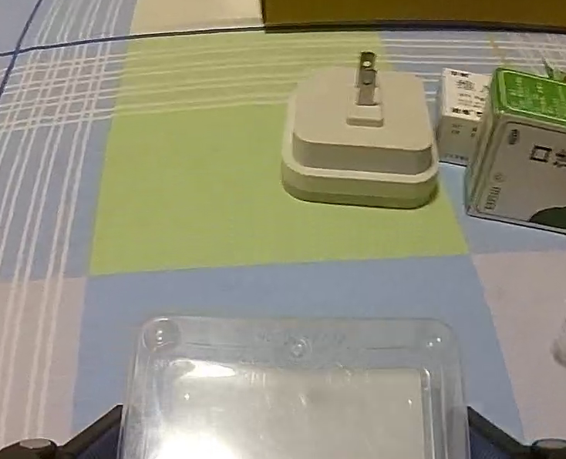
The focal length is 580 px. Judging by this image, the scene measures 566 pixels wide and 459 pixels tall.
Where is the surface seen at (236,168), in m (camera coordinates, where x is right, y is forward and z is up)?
(-0.020, 0.246, 0.026)

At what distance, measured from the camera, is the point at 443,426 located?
0.128 m

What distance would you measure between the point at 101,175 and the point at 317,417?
159 millimetres

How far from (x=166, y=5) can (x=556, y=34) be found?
0.248 meters

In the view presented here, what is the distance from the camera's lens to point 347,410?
132 mm

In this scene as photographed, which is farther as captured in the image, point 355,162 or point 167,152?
point 167,152

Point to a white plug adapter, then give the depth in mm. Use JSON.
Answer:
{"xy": [359, 147], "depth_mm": 215}

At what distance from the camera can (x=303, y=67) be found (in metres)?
0.295

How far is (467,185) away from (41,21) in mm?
278

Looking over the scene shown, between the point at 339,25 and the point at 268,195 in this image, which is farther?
the point at 339,25

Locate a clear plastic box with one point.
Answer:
(295, 433)

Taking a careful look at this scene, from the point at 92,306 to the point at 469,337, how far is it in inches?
5.36

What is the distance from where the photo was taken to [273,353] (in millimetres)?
141

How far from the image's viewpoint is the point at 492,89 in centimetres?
20.1

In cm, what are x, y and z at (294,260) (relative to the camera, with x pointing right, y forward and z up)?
(0.4, 21.4, -1.2)

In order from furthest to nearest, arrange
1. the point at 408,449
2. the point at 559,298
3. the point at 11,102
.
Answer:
the point at 11,102 → the point at 559,298 → the point at 408,449

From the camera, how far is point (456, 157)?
0.803ft

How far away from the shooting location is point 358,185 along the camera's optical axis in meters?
0.223

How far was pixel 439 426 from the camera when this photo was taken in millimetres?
128
